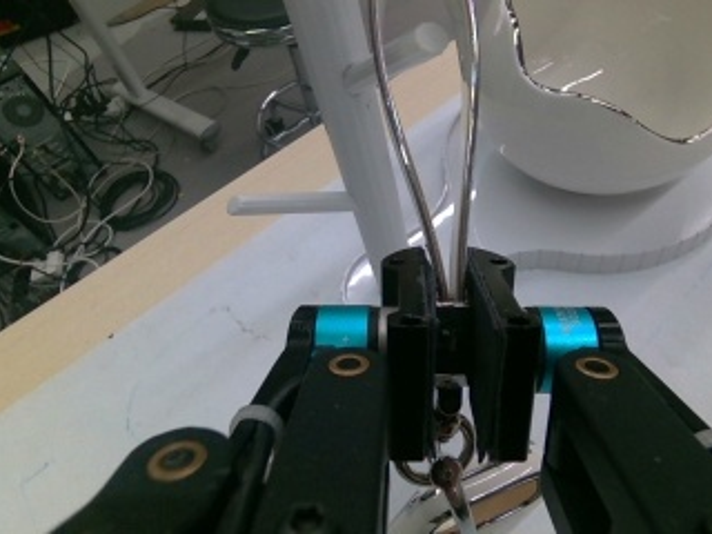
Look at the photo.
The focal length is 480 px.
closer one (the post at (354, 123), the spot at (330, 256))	the post at (354, 123)
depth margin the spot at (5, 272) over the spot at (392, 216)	1.100 metres
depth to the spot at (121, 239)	1.344 metres
